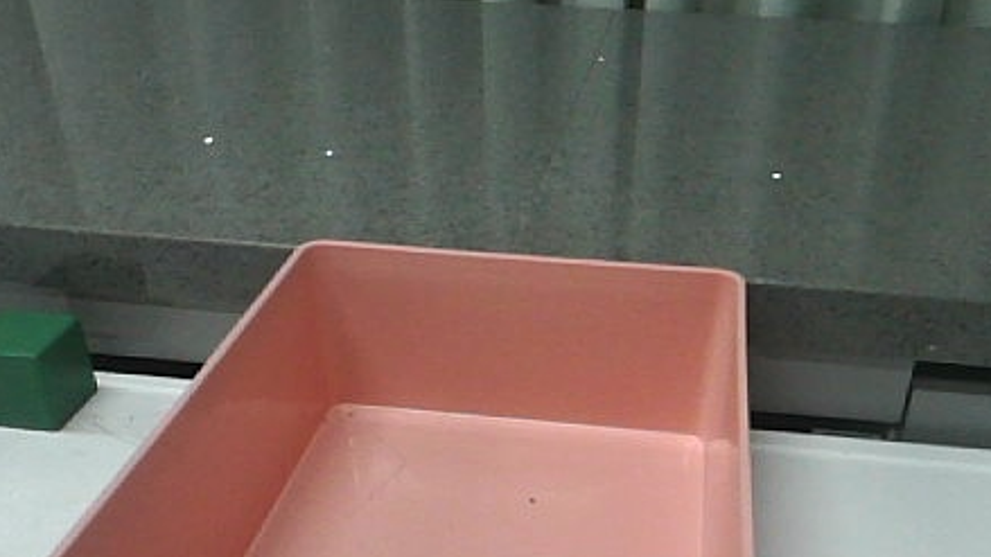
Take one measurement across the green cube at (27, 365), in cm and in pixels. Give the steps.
Real span ≈ 6.6 cm
Edge pixels: (27, 312), (27, 427)
Span in pixels = 427 − 312 = 115 px
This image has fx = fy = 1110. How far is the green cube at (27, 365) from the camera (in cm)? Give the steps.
Distance from the camera = focal length × real span / span in pixels = 1110 × 6.6 / 115 = 63.7 cm
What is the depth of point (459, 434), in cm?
62.2
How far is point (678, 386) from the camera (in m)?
0.611
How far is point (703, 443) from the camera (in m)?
0.618
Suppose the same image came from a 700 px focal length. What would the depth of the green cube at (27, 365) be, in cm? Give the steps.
Distance from the camera = focal length × real span / span in pixels = 700 × 6.6 / 115 = 40.2 cm
